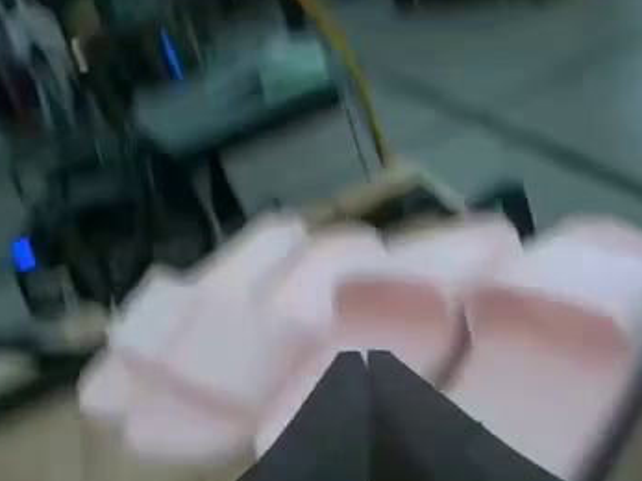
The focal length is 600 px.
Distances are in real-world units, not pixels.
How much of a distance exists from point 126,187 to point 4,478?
390mm

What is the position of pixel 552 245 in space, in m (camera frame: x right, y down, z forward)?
(0.147, 0.003, 0.382)

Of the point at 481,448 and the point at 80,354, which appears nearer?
the point at 481,448

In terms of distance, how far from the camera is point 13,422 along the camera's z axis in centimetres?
77.6

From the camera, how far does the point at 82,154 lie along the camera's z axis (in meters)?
0.632

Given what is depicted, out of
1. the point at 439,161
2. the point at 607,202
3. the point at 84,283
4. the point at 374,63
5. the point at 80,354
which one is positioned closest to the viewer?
the point at 84,283

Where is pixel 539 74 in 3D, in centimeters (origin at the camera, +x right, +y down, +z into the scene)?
(116.1, -87.8, 323.3)

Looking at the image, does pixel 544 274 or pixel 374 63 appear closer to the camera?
pixel 544 274

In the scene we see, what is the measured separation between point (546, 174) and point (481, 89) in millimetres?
1081

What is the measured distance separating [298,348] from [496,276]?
0.136 m

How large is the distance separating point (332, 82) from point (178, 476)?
0.704 m

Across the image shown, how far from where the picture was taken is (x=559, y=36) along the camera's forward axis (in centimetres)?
355.0

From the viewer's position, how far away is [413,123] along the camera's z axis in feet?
10.794

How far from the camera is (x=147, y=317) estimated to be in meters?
0.476

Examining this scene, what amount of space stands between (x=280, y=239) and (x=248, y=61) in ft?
2.458

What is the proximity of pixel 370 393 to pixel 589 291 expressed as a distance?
276mm

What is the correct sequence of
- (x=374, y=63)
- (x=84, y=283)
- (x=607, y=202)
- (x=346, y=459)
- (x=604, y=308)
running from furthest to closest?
(x=374, y=63), (x=607, y=202), (x=84, y=283), (x=604, y=308), (x=346, y=459)

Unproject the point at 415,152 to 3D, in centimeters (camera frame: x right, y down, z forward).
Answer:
(46.5, -43.2, 299.3)

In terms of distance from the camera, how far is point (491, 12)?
14.279ft

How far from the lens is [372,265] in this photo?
0.410 metres

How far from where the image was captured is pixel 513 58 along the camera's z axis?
354.8cm

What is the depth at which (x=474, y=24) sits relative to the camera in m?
4.246

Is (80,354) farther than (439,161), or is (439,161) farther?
(439,161)
